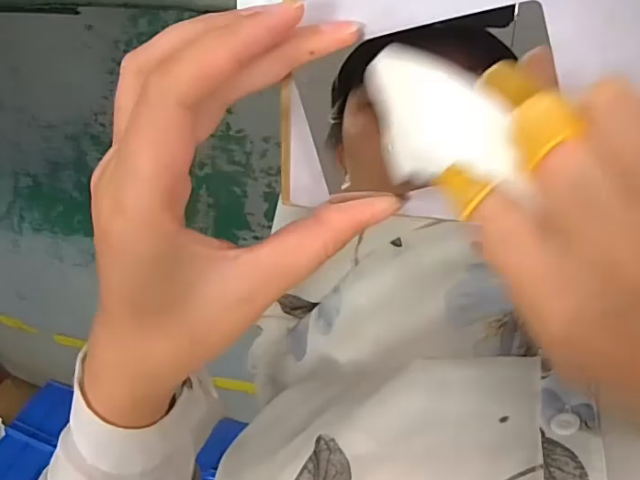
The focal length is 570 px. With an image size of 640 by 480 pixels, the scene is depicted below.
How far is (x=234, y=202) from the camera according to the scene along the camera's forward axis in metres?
0.287

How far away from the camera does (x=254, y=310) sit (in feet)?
0.638

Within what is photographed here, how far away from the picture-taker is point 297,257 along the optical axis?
19.0 centimetres

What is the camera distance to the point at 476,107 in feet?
0.511

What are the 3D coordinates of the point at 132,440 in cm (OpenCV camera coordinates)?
(-8.3, 9.0, 23.0)

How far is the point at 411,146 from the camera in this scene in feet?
0.552

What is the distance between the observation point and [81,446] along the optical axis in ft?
0.769

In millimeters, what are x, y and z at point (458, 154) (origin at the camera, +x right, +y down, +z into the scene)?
(40, -24, 158)

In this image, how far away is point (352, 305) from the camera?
0.343 meters

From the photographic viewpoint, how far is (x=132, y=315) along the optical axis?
0.186 m

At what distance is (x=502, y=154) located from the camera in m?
0.150
